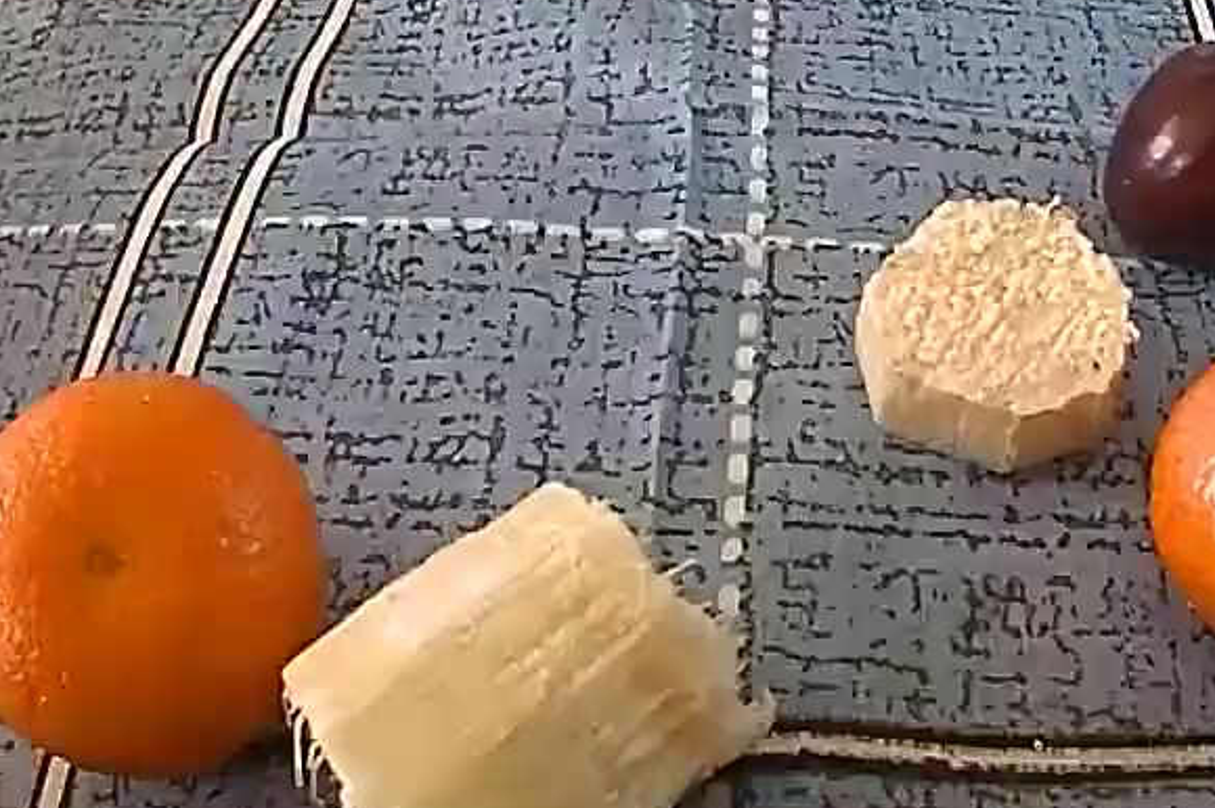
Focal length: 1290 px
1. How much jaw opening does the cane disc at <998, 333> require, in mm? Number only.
29
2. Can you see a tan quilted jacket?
No.
